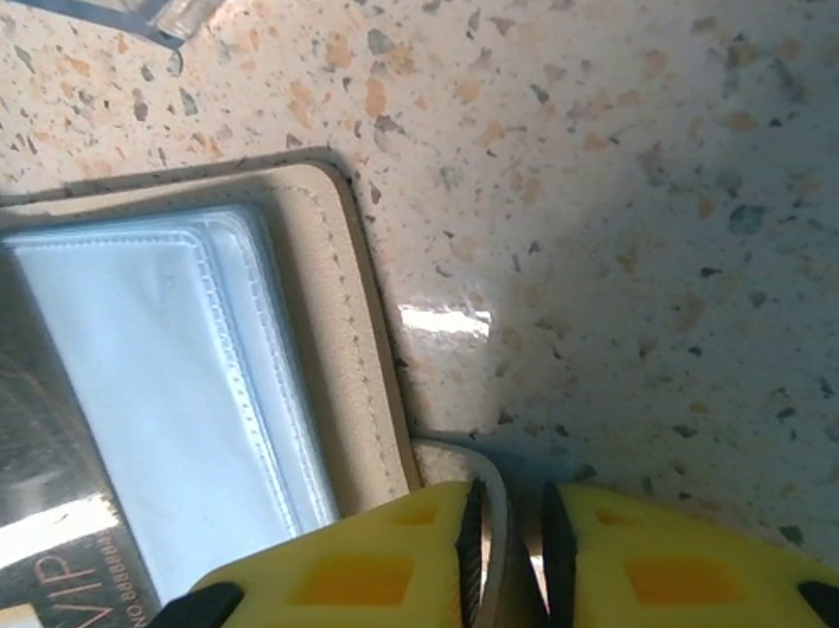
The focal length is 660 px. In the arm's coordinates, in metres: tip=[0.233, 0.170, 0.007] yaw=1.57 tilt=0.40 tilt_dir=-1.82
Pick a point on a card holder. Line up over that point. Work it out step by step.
Card holder: pixel (361, 347)
Spot straight below the gripper: (514, 514)
Gap right in the image ~ -0.021 m
Gap up in the image ~ 0.024 m
Image right, in the arm's axes = (cos(yaw), sin(yaw)) = (cos(1.57), sin(1.57)) = (0.001, 1.000)
Image up, in the arm's axes = (-sin(yaw), cos(yaw)) = (-1.000, 0.001)
Move = gap right * image right + gap up * image up = -0.021 * (0.001, 1.000) + 0.024 * (-1.000, 0.001) = (-0.024, -0.021) m
New position = tip + move = (0.233, 0.170) + (-0.024, -0.021) = (0.209, 0.149) m
Distance to move = sqrt((-0.024)**2 + (-0.021)**2) = 0.032 m
Already lined up (within 0.02 m)? 0.032 >= 0.02, so no
